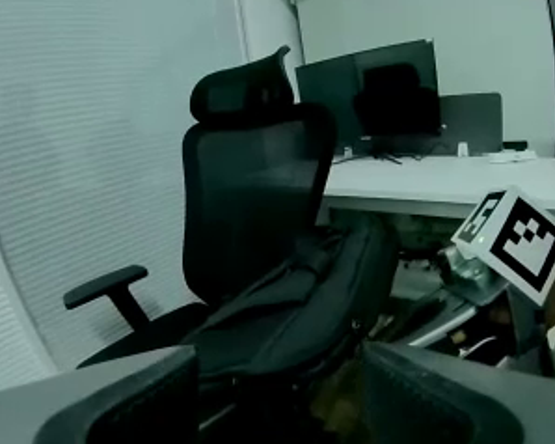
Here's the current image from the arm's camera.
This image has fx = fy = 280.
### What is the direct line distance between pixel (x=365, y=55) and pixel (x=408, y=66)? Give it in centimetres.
19.0

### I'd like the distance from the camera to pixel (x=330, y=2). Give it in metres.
1.380

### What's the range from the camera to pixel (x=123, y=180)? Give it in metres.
0.927

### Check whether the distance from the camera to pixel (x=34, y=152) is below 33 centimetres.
no

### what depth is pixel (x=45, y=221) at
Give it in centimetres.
73.0

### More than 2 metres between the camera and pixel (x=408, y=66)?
no

